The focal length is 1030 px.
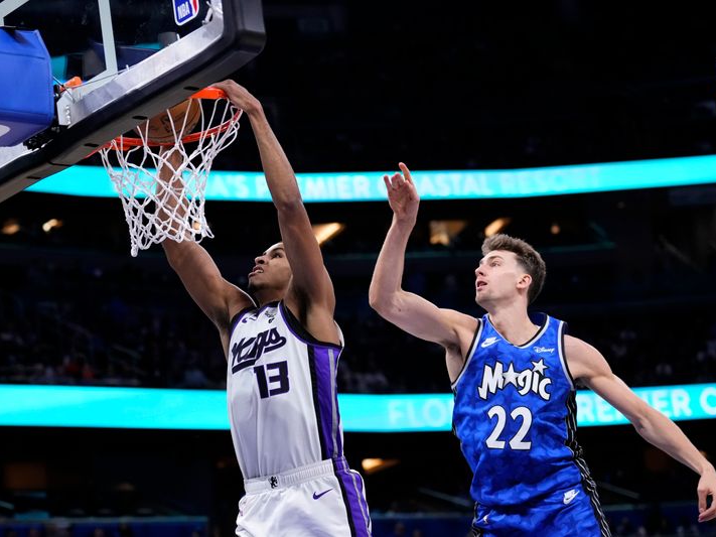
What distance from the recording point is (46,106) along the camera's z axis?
3865 mm

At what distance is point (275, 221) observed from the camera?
78.1 feet

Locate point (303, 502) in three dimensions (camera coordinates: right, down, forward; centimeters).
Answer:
(-21, 92, 407)

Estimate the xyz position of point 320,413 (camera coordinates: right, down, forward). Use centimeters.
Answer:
(-15, 59, 421)

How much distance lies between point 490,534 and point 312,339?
1112 millimetres

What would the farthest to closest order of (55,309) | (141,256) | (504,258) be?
1. (141,256)
2. (55,309)
3. (504,258)

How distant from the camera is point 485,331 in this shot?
4.71 m

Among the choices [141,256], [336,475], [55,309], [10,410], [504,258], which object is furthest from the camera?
[141,256]

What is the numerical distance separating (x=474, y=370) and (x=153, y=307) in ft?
56.7

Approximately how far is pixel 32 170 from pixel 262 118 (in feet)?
3.12

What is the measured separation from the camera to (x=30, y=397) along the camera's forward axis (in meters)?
15.8

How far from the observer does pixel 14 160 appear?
4079mm

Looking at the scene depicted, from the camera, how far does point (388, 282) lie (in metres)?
4.44

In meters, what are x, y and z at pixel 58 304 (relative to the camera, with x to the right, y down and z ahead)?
(-5.46, 0.66, 18.81)

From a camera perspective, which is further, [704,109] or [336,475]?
[704,109]

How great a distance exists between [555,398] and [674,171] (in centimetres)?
1889

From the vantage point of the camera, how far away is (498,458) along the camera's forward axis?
4.35 metres

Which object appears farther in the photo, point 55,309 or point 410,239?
point 410,239

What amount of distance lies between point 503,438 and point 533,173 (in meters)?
18.5

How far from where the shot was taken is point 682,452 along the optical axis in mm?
4375

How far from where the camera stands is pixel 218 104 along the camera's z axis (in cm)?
472

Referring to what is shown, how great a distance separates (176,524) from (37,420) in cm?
267

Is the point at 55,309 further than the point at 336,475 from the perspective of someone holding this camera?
Yes
